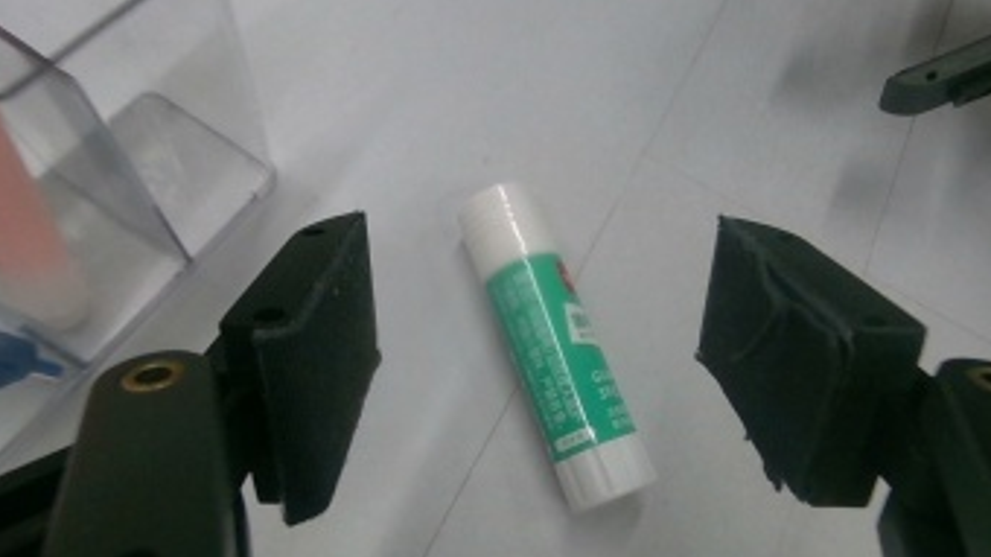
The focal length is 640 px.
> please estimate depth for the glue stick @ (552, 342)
Approximately 17.5 cm.
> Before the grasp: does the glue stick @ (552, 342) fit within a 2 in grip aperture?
Yes.
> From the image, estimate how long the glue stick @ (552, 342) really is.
Approximately 9.6 cm.
